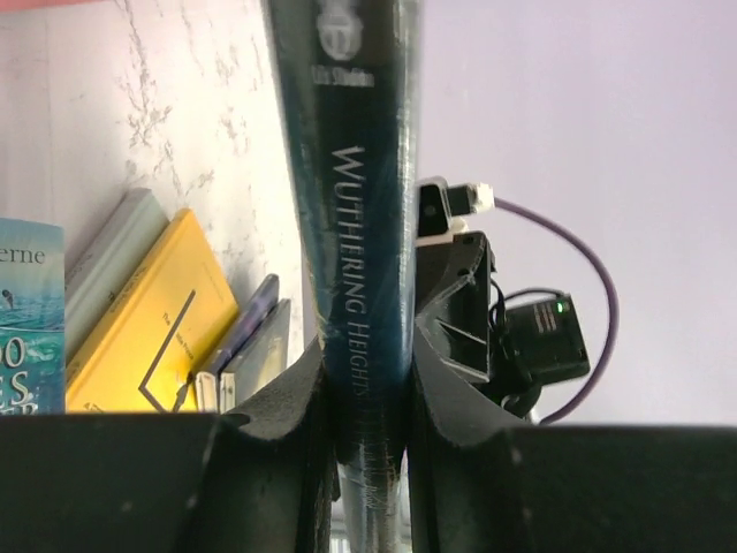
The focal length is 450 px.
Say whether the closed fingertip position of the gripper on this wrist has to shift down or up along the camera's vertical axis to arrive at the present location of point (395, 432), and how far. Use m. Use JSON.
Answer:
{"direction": "down", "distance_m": 0.018}

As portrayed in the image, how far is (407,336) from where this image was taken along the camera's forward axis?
0.305 ft

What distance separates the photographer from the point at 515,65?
78.5cm

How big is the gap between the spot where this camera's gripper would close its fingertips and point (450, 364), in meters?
0.119

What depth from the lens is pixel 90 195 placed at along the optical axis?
13.75 inches

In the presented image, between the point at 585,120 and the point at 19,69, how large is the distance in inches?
30.36

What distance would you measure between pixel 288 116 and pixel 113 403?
32.7 centimetres

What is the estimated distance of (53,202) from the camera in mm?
317

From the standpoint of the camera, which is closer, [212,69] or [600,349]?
[212,69]

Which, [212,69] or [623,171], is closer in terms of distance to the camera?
[212,69]

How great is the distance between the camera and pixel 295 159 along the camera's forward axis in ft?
0.220

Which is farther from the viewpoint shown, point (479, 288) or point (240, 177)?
point (240, 177)

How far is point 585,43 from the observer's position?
0.762 m

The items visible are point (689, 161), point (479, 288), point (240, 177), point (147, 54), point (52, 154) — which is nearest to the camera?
point (479, 288)

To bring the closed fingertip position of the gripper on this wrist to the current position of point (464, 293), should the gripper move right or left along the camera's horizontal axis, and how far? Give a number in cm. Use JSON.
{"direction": "right", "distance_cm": 5.8}

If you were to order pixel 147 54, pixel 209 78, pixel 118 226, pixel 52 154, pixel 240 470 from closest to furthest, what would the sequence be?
pixel 240 470 → pixel 52 154 → pixel 118 226 → pixel 147 54 → pixel 209 78

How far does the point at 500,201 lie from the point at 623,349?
1.085 feet

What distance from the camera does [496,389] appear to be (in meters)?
0.364

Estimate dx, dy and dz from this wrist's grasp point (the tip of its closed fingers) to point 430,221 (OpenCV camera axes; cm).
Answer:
(4.3, -6.1, 19.0)

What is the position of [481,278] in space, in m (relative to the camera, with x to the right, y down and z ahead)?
(0.069, 0.000, 0.290)

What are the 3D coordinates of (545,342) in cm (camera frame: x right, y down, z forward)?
(12.7, 4.8, 33.5)

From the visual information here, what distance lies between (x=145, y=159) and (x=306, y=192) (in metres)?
0.411

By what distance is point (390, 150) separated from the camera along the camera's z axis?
6.3cm

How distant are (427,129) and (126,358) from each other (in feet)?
2.129

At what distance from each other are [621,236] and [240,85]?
648 millimetres

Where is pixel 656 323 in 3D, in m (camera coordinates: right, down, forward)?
(0.477, 0.076, 0.755)

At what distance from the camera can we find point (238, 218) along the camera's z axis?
590 millimetres
